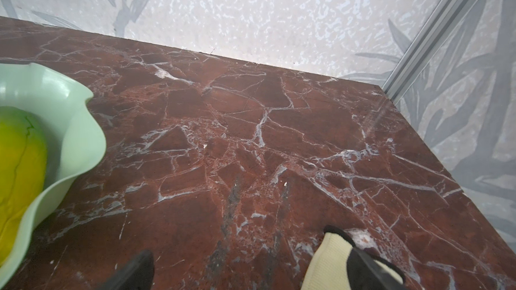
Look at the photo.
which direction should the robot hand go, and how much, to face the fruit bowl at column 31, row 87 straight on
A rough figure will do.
19 centimetres left, 5 centimetres up
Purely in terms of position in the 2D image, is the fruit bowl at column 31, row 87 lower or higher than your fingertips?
higher
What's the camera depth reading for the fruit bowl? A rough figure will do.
18 centimetres
